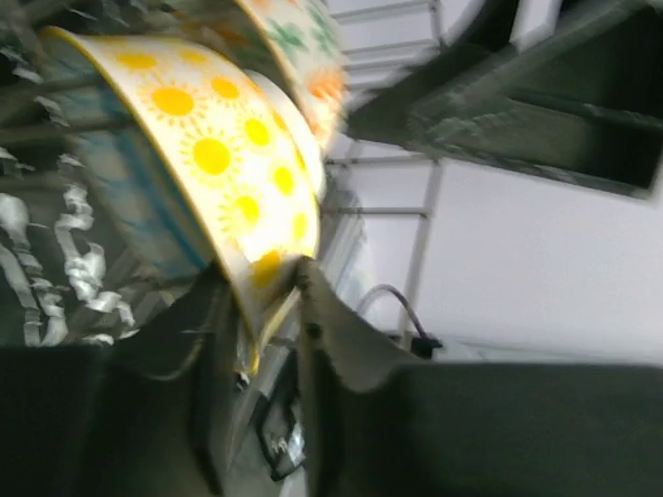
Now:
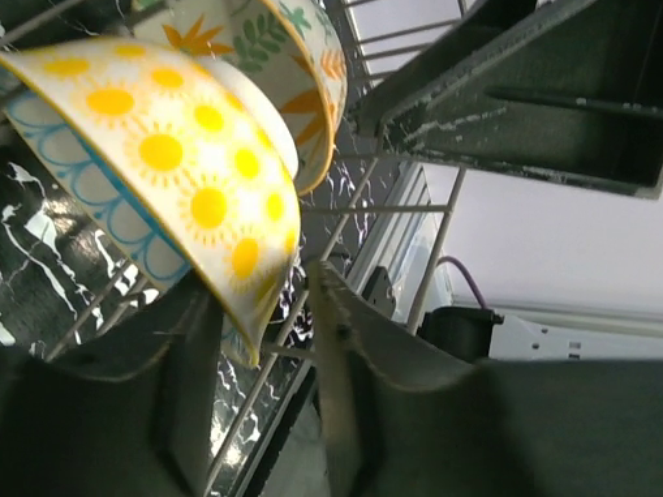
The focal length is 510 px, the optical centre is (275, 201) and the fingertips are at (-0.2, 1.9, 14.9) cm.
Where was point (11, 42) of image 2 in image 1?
[21, 22]
